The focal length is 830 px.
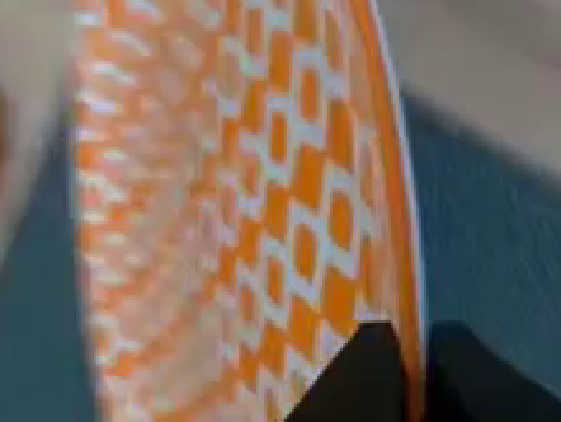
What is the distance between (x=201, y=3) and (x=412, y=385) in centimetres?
9.1

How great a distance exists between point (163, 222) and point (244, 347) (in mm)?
34

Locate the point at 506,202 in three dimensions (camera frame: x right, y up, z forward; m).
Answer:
(0.074, 0.003, 0.265)

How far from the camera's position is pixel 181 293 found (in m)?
0.17

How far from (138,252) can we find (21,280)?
0.19 meters

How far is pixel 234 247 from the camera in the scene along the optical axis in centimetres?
15.4

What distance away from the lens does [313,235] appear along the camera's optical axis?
0.444ft

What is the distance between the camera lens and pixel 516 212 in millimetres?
264

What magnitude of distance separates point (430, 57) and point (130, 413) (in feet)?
0.51

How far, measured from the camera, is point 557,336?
26.4 centimetres

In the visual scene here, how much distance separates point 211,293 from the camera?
160 millimetres

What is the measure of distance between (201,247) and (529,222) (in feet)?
0.46

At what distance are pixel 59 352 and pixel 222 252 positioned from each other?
209 millimetres

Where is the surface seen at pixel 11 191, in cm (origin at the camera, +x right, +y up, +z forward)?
(-10.8, 0.8, 34.2)

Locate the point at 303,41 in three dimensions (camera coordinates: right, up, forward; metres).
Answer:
(0.004, 0.027, 0.131)

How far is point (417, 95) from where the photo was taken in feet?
0.90

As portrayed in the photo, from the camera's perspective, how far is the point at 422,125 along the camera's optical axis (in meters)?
0.27

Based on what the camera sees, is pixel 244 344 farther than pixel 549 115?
No

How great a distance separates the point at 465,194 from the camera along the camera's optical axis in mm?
270
